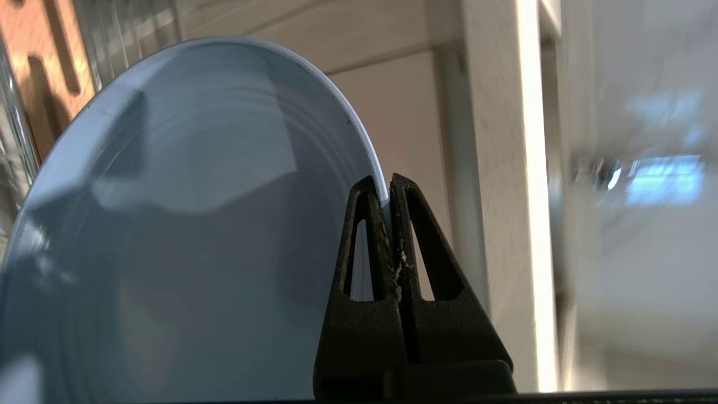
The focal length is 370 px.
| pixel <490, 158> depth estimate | 10.4 inches |
